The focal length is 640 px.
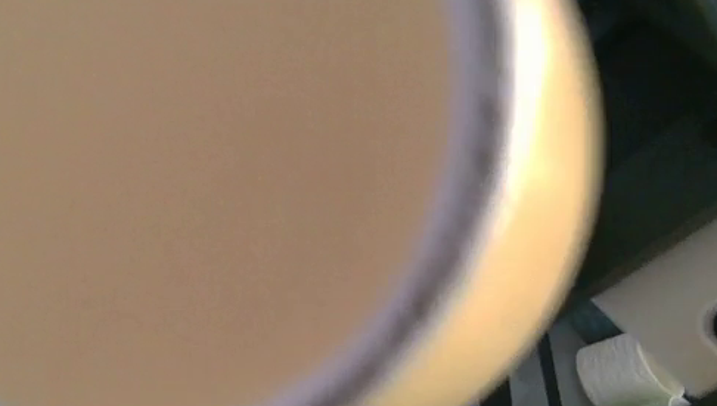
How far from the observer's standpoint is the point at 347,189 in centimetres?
5.8

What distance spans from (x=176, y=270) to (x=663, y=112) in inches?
4.77

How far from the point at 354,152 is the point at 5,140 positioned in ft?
0.107

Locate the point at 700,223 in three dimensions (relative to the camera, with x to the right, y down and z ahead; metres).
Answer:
(0.071, 0.005, 0.143)

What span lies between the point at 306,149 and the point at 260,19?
0.013 meters

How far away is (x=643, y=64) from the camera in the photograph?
0.480 ft

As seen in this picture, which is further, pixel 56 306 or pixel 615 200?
pixel 615 200

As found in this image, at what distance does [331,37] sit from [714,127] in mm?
109

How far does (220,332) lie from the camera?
0.056m

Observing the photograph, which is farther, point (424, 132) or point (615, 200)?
point (615, 200)

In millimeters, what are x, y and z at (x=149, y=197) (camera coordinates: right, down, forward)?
(-19, -1, 57)

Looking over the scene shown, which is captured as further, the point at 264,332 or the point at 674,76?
the point at 674,76

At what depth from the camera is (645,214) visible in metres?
0.144

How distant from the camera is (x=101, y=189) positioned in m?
0.056

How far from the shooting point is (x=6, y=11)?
0.057m

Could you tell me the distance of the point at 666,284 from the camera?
0.489 feet

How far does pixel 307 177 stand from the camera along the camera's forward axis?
58 mm

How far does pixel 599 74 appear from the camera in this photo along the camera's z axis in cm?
15.2

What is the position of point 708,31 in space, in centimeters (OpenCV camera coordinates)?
(6.0, -3.0, 12.1)
